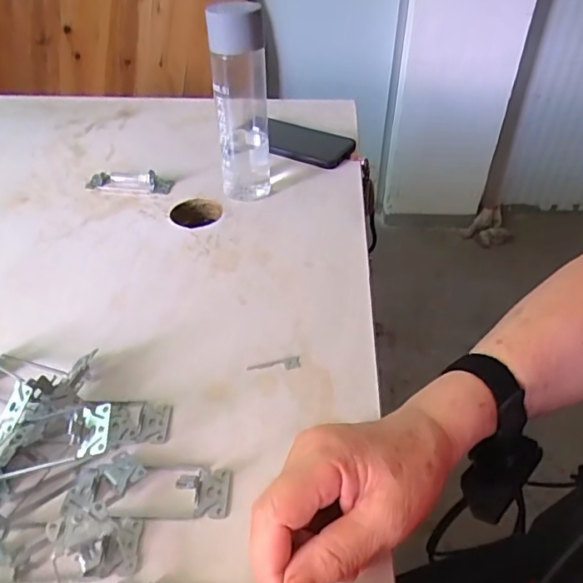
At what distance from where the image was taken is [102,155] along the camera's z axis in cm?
70.2

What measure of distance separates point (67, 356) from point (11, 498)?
125 millimetres

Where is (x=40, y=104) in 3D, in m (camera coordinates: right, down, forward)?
(-0.384, -0.286, 0.795)

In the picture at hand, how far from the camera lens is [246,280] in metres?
0.502

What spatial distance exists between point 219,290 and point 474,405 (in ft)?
0.839

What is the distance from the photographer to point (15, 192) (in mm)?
628

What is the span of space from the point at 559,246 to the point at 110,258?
1558 millimetres

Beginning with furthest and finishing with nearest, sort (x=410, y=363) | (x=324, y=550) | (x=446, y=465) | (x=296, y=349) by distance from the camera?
(x=410, y=363), (x=296, y=349), (x=446, y=465), (x=324, y=550)

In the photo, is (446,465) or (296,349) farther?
(296,349)

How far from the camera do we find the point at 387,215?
1719 mm

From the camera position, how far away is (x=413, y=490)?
11.09 inches

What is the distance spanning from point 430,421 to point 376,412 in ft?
0.262

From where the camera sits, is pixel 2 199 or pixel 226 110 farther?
pixel 2 199

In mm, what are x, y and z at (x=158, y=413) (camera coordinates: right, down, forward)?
(-99, 91, 389)

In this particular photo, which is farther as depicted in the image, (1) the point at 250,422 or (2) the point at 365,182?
(2) the point at 365,182

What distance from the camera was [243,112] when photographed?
60.9 cm

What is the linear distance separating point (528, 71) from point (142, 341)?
133.4cm

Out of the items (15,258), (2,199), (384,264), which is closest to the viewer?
(15,258)

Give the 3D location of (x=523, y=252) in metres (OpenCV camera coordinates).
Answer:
(0.738, -0.123, 1.656)

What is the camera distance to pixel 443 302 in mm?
1640

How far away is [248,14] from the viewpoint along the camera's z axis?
18.52 inches

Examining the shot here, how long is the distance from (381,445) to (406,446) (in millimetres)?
16

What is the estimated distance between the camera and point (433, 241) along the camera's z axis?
169.4 cm
